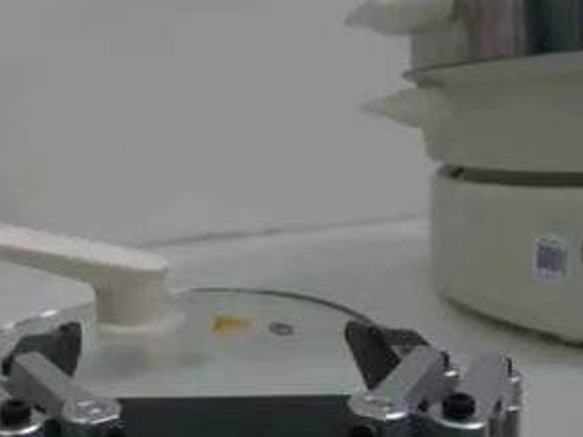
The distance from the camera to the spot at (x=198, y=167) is 77 cm.
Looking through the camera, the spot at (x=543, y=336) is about 40 cm away.
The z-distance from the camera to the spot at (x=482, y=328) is 42 cm.
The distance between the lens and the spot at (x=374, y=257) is 62 cm.
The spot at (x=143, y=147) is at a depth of 76 cm.
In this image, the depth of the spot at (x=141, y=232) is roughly 77 cm.
